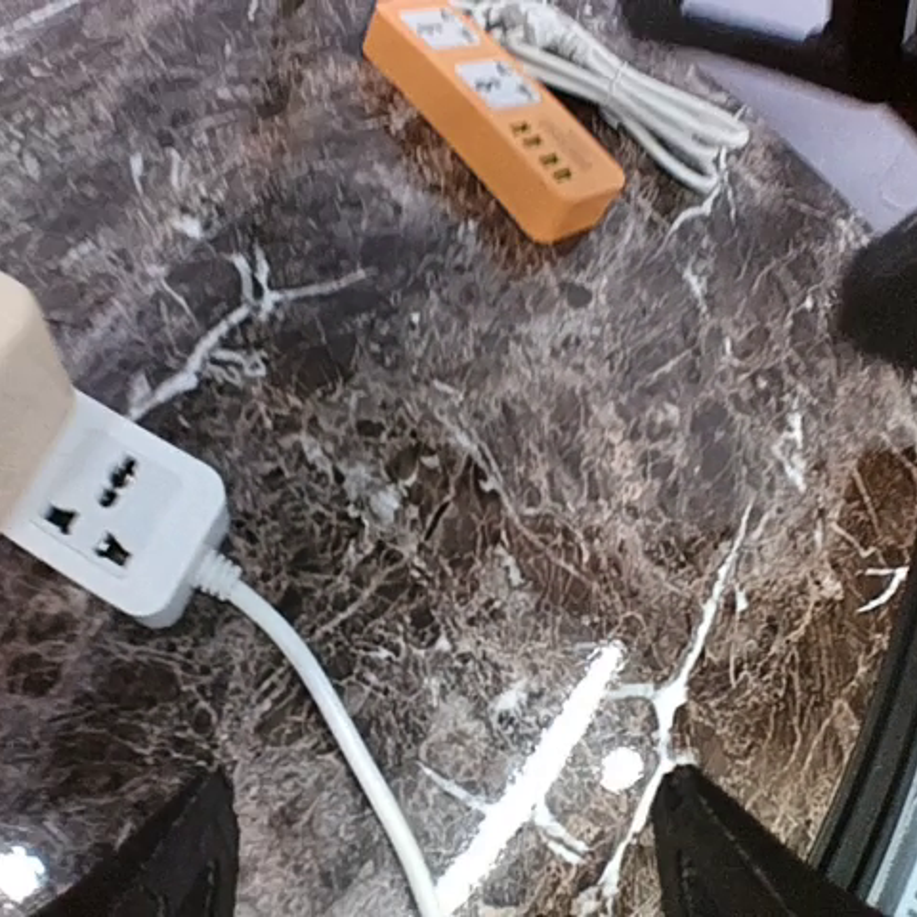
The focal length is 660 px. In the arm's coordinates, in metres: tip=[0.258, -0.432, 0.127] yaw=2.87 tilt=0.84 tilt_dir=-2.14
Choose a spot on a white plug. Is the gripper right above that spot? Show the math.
White plug: pixel (121, 511)
Going straight down, the gripper lands at: (345, 759)
Gap right in the picture ≈ -0.071 m
Gap up in the picture ≈ 0.068 m
Picture right, in the arm's axes = (cos(yaw), sin(yaw)) = (cos(2.87), sin(2.87)) = (-0.963, 0.268)
Picture up, in the arm's axes = (-sin(yaw), cos(yaw)) = (-0.268, -0.963)
Move = gap right * picture right + gap up * picture up = -0.071 * (-0.963, 0.268) + 0.068 * (-0.268, -0.963) = (0.050, -0.085) m
Goal = tip + move = (0.258, -0.432) + (0.050, -0.085) = (0.308, -0.517) m
Distance to move = sqrt(0.050^2 + (-0.085)^2) = 0.099 m
Lined up (within 0.02 m)? 0.099 >= 0.02, so no
